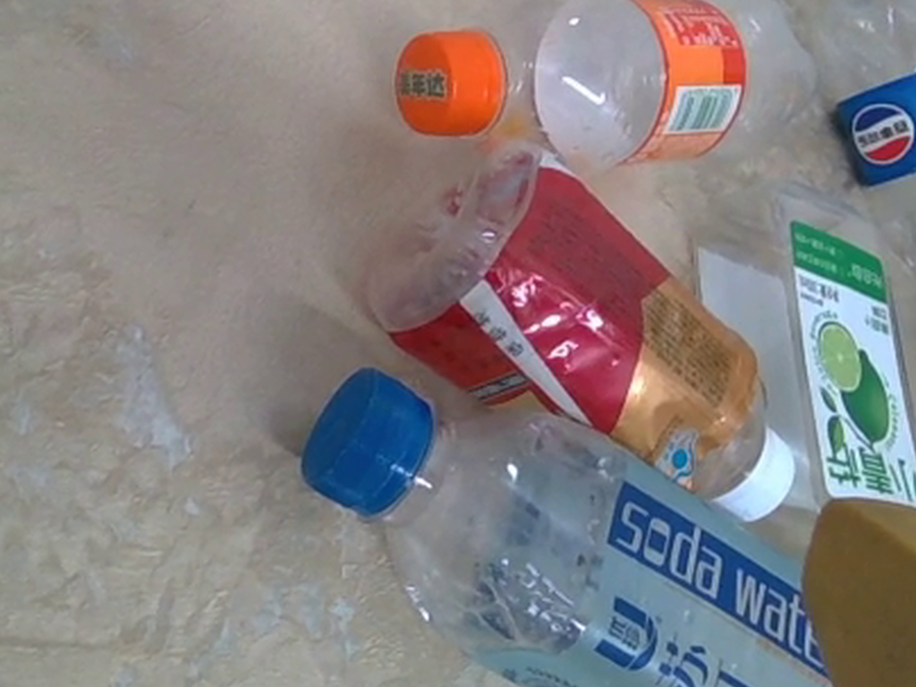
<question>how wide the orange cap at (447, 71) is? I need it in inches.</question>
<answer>I'd say 1.3 inches.</answer>
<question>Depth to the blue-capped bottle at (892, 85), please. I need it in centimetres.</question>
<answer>It's about 38.2 centimetres away.</answer>
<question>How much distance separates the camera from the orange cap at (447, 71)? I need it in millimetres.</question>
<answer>245 millimetres from the camera.</answer>
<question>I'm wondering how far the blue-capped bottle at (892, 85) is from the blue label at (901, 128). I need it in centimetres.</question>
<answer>Best guess: 1.9 centimetres.</answer>
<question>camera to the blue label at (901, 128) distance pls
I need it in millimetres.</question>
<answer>That's 380 millimetres.</answer>
